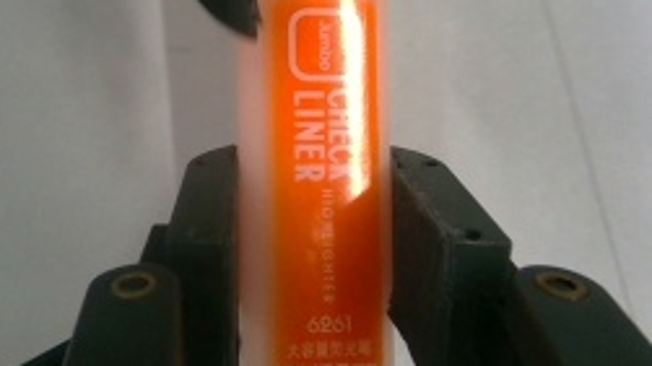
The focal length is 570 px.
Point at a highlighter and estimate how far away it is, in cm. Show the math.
Location: (318, 175)
Opposite edges: (240, 144), (388, 142)
Size in pixels = √((388 − 240)² + (144 − 142)²) = 148 px
Actual size ≈ 2.2 cm
Depth = focal length × actual size / size in pixels = 570 × 2.2 / 148 = 8.5 cm
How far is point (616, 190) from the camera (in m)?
0.142
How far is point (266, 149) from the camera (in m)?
0.081
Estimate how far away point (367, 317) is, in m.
0.081
